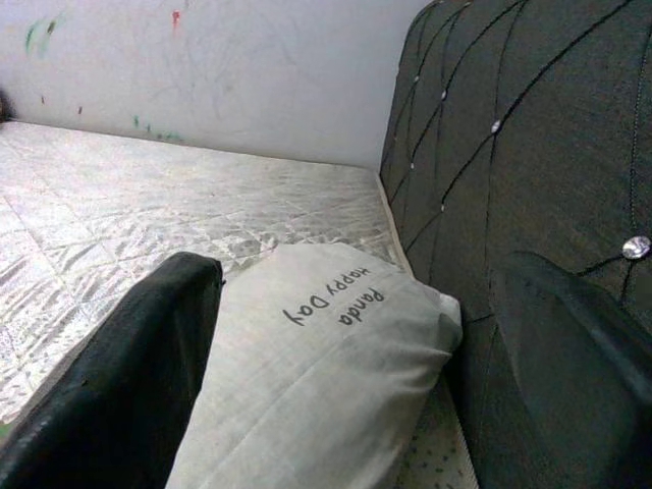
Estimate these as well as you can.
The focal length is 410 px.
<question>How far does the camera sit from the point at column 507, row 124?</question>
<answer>51.0 cm</answer>
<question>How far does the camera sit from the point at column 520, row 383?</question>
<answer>9.1 cm</answer>
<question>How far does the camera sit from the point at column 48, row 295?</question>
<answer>64.6 cm</answer>
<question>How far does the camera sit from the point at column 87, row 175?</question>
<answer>104.5 cm</answer>
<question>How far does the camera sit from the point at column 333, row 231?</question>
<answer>95.3 cm</answer>
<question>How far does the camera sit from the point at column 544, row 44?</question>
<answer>45.8 cm</answer>
